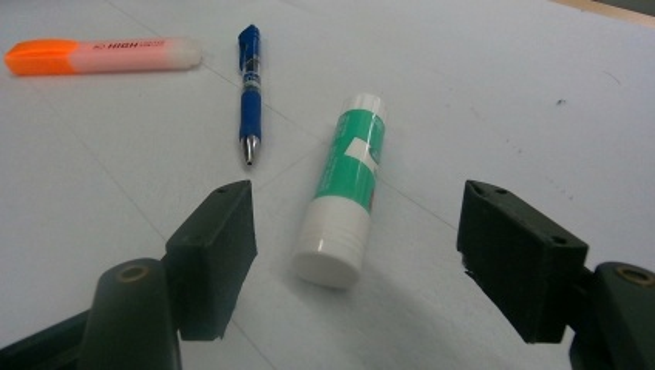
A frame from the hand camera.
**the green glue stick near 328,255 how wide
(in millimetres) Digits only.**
22

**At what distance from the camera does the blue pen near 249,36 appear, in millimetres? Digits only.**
241

